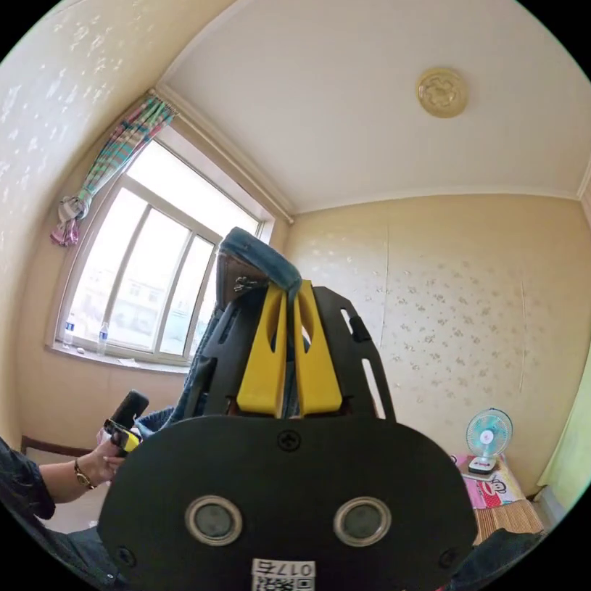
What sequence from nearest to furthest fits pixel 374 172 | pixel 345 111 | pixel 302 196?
1. pixel 345 111
2. pixel 374 172
3. pixel 302 196

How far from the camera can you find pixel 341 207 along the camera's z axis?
2537mm

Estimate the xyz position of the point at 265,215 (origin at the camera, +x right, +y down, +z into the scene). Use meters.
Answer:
(-0.394, -1.069, 2.549)

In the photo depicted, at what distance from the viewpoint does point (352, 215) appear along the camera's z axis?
2.418 metres

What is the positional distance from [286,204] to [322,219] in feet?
1.798

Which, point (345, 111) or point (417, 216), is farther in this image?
point (417, 216)

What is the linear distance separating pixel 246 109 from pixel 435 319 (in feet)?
8.553

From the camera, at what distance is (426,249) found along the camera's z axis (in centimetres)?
182.1

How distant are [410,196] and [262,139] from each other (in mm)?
1814

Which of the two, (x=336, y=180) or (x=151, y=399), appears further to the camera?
(x=336, y=180)

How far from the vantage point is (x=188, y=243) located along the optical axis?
184.4cm

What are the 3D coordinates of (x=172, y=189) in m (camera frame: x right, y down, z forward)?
(-1.228, -1.048, 1.634)

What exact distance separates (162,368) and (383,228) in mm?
2681

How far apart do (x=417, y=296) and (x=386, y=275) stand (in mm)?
390

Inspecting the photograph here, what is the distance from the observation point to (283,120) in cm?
146.0

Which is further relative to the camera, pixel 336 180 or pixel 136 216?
pixel 336 180

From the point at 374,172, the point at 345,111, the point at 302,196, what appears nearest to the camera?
the point at 345,111

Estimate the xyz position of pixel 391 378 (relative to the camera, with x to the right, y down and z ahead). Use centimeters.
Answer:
(87.4, 75.3, 164.8)

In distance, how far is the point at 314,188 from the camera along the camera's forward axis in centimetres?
236.5

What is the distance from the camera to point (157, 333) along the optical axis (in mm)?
1594

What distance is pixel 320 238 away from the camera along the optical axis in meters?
2.556

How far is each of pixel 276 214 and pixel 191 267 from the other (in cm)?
135.0

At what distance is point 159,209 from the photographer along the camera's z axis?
153.5 cm
